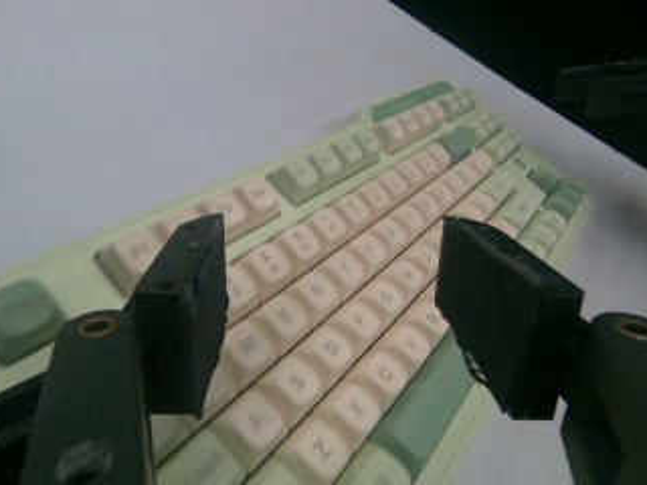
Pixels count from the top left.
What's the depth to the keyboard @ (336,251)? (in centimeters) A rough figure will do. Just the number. 19
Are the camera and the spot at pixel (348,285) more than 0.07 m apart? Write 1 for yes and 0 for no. 1
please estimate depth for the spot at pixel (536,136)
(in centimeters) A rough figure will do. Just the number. 44
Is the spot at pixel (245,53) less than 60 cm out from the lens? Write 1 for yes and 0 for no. 1
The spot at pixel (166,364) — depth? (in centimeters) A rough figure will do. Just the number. 7
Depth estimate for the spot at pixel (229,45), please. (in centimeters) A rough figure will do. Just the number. 33
